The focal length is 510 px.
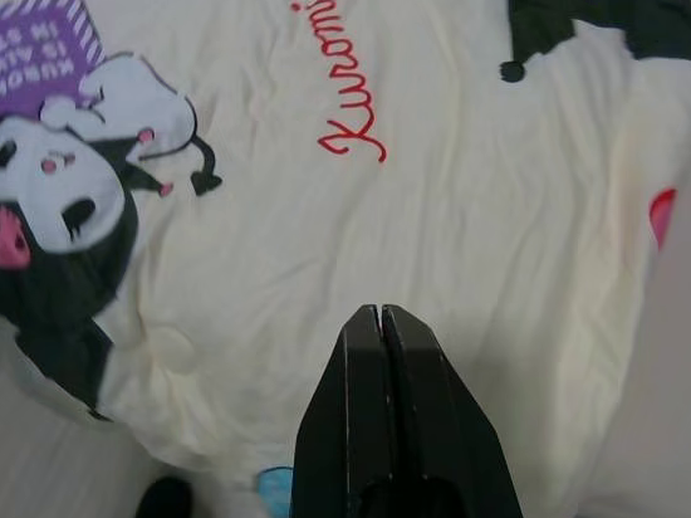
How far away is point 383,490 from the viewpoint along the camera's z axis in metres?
0.067

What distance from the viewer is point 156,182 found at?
0.337 metres

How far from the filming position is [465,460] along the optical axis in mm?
69

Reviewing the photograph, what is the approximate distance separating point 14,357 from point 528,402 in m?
0.346

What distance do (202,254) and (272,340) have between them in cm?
7.2

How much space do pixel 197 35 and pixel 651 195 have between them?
13.42 inches

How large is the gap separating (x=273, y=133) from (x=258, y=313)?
0.415 feet

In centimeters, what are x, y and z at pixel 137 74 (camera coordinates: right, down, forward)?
(-15.1, -13.4, 36.2)

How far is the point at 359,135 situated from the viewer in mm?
352

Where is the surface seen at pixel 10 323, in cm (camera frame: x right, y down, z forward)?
(-22.3, 4.3, 33.1)

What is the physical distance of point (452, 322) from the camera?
0.998 ft

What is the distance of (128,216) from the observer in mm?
330

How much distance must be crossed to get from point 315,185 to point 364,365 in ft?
0.876

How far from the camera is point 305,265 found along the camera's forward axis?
322 mm

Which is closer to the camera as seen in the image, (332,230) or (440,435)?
(440,435)

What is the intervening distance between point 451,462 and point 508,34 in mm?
380

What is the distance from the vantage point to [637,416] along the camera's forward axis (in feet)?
1.018

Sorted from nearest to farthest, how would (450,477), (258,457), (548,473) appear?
(450,477) < (548,473) < (258,457)

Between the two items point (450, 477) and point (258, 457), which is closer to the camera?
point (450, 477)

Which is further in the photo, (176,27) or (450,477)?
(176,27)

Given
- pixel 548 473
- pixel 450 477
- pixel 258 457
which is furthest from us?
pixel 258 457

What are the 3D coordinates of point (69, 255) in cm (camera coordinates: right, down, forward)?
(-18.0, -0.2, 32.5)

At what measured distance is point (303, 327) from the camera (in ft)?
1.028
